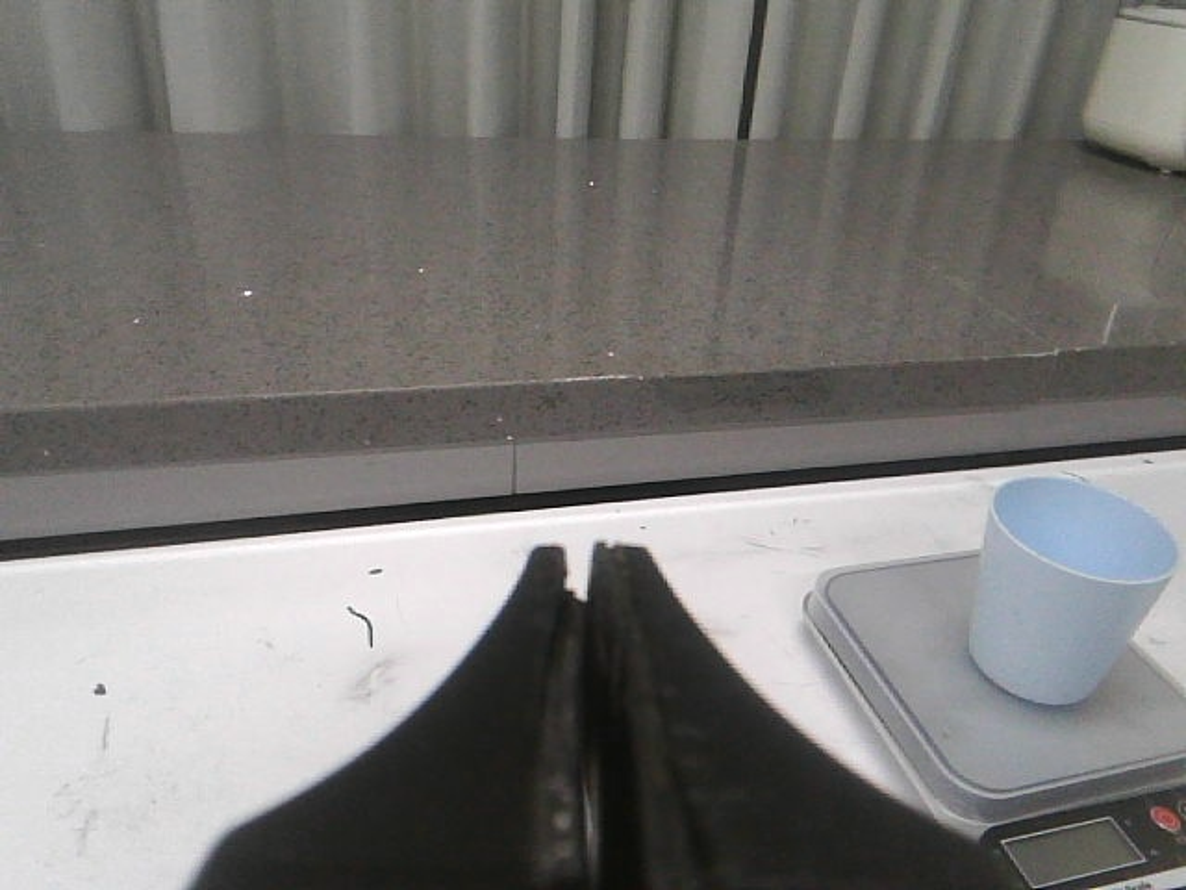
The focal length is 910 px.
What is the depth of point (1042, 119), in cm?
124.7
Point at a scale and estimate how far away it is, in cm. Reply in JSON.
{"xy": [1072, 792], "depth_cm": 38.4}
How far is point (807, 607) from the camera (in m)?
0.48
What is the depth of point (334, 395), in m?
0.52
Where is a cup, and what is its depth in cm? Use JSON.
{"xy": [1040, 616], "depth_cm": 38.5}
